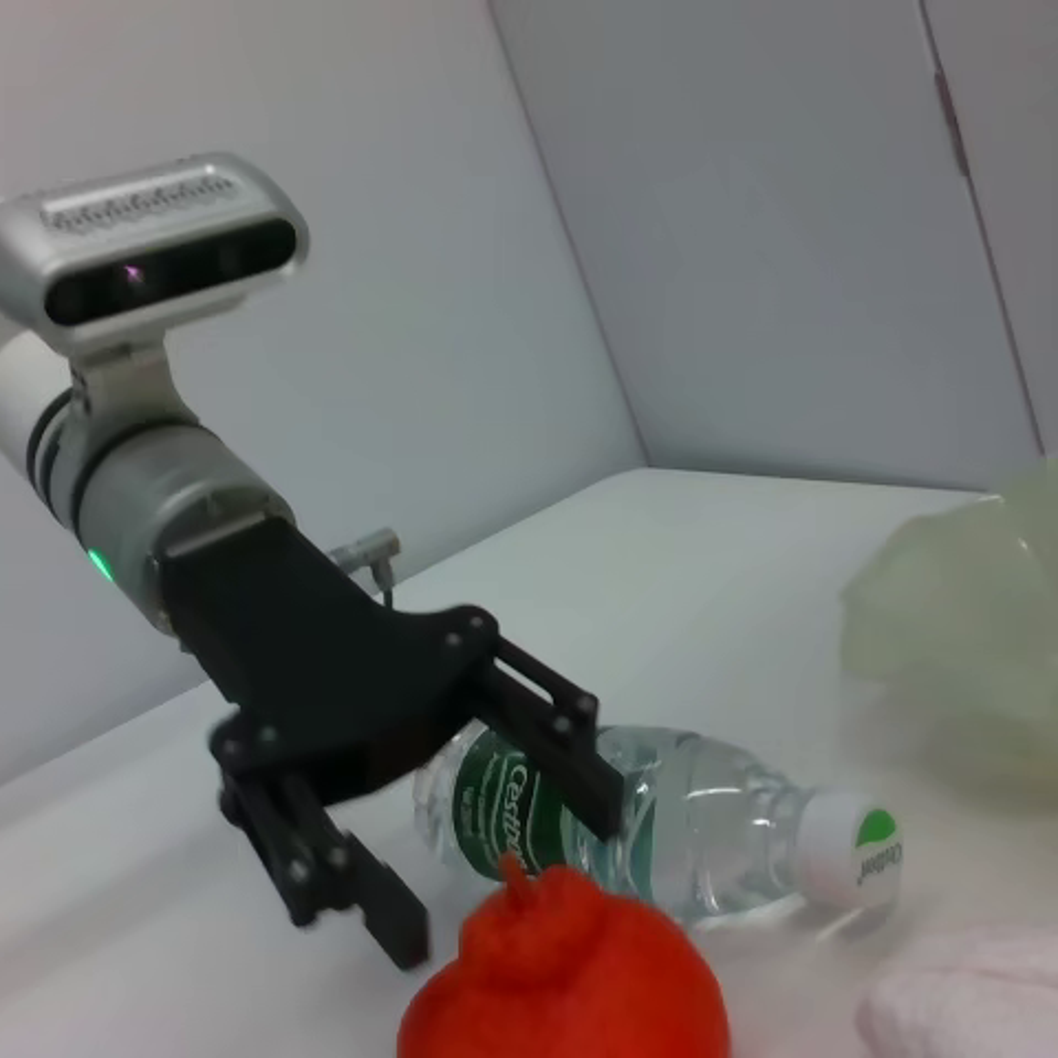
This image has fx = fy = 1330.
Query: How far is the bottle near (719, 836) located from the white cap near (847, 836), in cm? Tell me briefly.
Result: ~4.1 centimetres
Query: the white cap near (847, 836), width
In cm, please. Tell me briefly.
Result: Approximately 3.0 centimetres.
